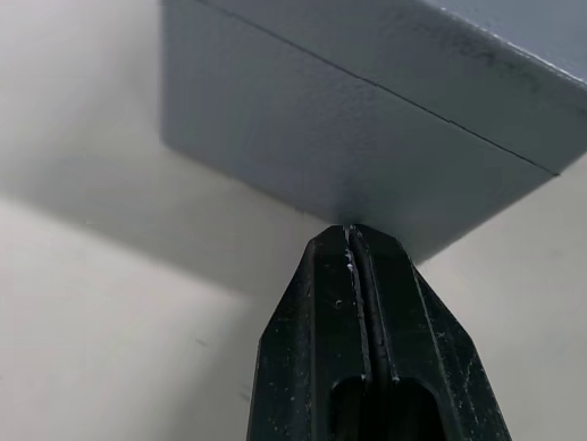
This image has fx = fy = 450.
Operator: The spot at pixel 243,8 and the spot at pixel 100,357: which of them is farther from the lens?
Robot: the spot at pixel 100,357
Operator: Say the depth of the spot at pixel 580,136. Give it in centimetres.
Robot: 6.6 centimetres
Operator: In this image, is the spot at pixel 374,61 over 4 centimetres away from the camera?
Robot: yep
Operator: What's the straight distance from the spot at pixel 368,40 over to the spot at pixel 580,136 in centimetres?
Robot: 3.6 centimetres
